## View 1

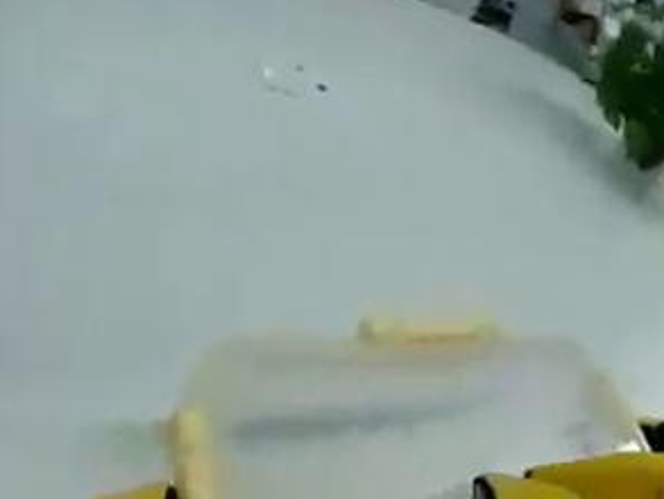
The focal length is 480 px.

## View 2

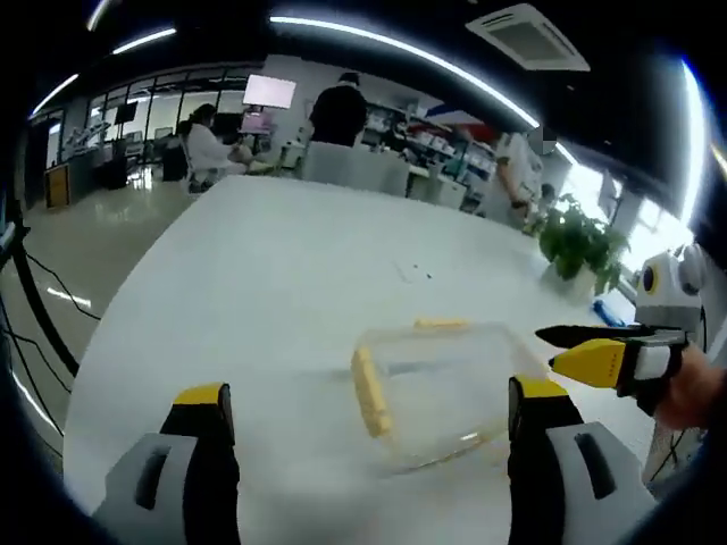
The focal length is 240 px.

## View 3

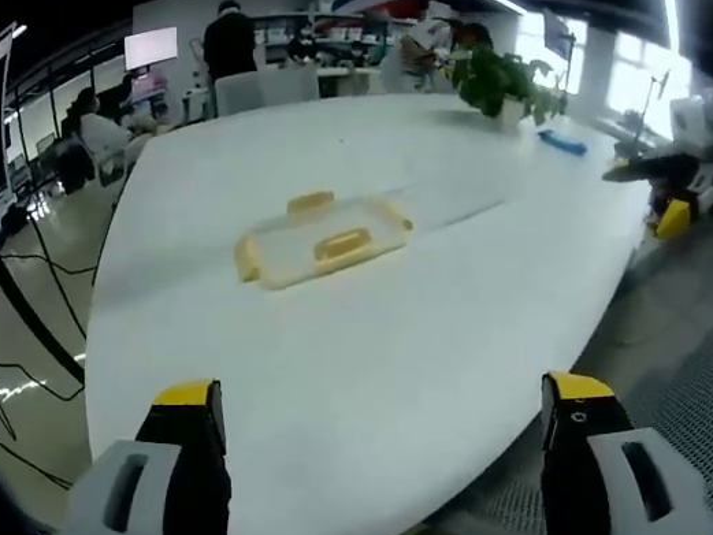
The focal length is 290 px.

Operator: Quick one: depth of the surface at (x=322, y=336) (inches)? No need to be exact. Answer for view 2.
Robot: 10 inches
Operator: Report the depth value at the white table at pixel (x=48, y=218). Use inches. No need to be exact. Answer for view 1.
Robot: 8 inches
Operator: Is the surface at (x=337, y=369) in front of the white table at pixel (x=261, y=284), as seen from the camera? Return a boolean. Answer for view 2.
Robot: true
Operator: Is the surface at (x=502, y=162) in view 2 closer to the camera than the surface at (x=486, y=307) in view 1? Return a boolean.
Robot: false
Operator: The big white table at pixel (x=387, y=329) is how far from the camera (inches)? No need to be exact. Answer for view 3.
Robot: 10 inches
